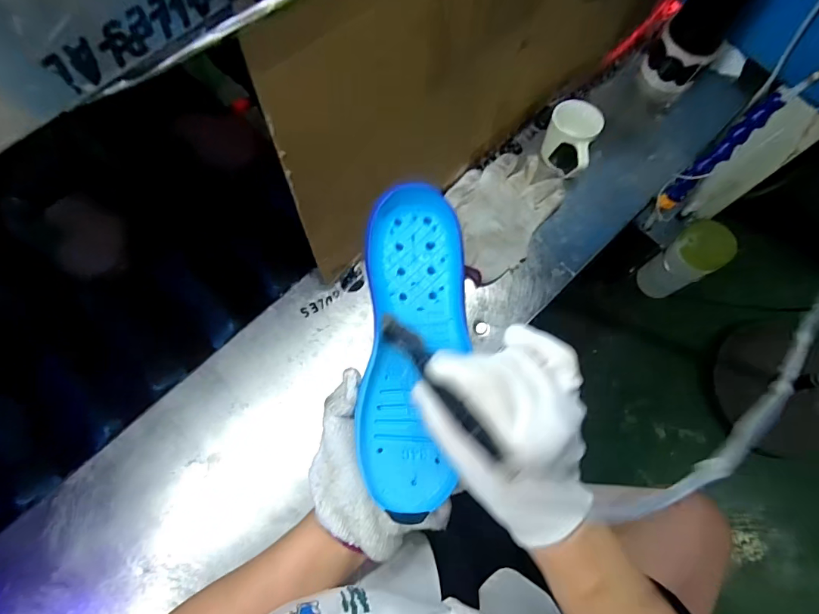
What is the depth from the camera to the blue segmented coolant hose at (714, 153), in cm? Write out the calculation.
Edge pixels: (657, 210), (783, 93)
True span parallel to the image plane ≈ 20.9 cm
Span in pixels = √((783 - 657)² + (210 - 93)²) = 172 px
Focal length ≈ 420 px
Depth = focal length × true span / span in pixels = 420 × 20.9 / 172 = 51.0 cm
